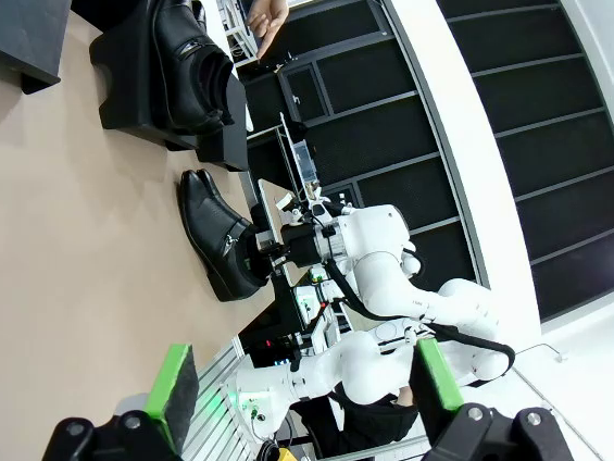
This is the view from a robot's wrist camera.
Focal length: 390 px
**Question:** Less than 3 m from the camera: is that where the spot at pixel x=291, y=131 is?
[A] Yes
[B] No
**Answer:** [B] No

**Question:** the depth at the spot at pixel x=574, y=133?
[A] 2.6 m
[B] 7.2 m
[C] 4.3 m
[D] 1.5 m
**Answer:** [C] 4.3 m

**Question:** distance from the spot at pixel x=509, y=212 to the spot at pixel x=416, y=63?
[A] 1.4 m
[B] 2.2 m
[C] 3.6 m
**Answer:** [B] 2.2 m

